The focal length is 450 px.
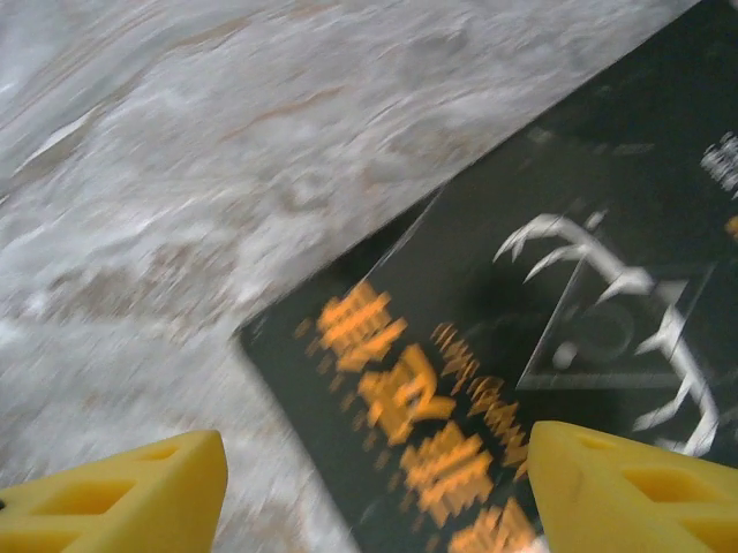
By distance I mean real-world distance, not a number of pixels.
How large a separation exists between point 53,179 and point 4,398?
124 millimetres

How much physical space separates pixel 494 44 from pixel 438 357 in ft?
0.424

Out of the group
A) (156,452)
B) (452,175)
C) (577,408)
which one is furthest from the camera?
(452,175)

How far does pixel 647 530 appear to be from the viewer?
0.183 feet

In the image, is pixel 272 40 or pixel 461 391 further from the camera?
pixel 272 40

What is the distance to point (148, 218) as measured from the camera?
22.7cm

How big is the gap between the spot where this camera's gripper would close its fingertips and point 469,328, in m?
0.074

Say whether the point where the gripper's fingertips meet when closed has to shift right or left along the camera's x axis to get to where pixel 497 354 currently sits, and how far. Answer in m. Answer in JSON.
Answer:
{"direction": "right", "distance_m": 0.042}

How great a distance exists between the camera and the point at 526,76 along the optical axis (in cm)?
17.8

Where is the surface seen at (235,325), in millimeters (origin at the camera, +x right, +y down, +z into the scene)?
(-62, 23, 206)

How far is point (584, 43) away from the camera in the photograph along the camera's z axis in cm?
17.3

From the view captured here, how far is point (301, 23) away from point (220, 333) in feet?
0.496

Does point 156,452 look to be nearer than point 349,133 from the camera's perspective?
Yes

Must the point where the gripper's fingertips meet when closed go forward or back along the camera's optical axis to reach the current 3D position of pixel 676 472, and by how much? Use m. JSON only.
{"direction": "back", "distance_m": 0.024}

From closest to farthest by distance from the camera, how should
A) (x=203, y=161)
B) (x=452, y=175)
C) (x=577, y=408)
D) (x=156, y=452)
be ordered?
(x=156, y=452) < (x=577, y=408) < (x=452, y=175) < (x=203, y=161)

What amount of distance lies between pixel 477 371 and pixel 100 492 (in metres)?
0.115

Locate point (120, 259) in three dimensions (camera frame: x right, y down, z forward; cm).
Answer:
(-12.9, -0.8, 23.0)

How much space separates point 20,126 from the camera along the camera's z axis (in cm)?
26.3

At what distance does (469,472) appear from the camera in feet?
0.500

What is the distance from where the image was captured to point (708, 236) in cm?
13.9

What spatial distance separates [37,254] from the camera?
0.813 ft

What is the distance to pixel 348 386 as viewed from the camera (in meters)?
0.167

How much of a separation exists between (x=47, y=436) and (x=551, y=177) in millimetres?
271

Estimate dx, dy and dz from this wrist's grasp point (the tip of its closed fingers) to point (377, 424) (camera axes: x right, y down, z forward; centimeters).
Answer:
(0.1, 1.8, 6.9)

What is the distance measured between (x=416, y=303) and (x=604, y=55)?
11.9cm

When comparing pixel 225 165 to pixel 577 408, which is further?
pixel 225 165

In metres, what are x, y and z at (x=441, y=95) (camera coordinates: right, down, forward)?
(0.029, -0.076, 0.188)
